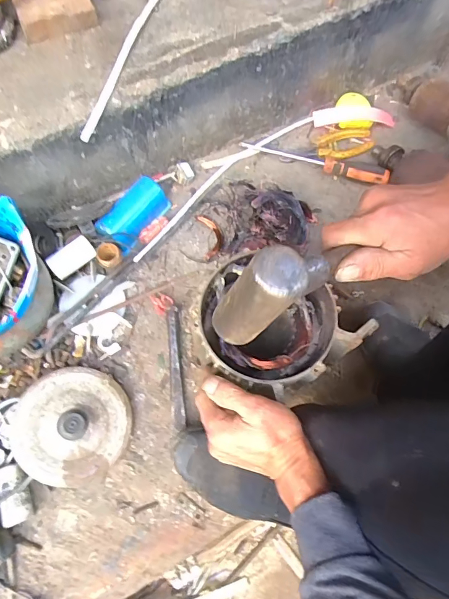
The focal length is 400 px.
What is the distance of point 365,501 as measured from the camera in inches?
12.31

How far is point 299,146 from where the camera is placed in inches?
28.81

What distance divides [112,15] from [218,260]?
0.376 m

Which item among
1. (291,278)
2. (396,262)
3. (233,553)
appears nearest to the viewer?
(291,278)

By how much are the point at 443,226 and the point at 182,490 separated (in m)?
0.447

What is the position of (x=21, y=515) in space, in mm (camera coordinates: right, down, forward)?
(-244, 260, 481)

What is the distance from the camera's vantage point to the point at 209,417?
0.400 meters

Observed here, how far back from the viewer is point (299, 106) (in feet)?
2.336

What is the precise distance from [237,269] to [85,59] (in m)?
0.363

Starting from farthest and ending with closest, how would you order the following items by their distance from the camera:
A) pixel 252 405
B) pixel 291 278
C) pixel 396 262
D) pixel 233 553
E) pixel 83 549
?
1. pixel 233 553
2. pixel 83 549
3. pixel 252 405
4. pixel 396 262
5. pixel 291 278

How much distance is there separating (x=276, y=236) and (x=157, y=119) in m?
0.241

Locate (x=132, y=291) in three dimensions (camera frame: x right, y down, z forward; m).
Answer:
(-0.140, -0.011, 0.614)

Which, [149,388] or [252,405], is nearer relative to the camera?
[252,405]

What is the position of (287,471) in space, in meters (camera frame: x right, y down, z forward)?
(0.058, 0.161, 0.372)

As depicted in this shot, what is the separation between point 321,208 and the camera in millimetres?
674

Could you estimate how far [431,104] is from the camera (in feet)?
2.250

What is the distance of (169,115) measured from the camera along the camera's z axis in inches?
23.25

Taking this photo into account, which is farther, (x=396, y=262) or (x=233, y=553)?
(x=233, y=553)

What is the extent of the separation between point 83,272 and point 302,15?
0.492 m

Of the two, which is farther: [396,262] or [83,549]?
[83,549]

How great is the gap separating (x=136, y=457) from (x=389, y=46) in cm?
79.8

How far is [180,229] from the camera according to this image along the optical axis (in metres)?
0.655

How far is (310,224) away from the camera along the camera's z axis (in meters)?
0.643
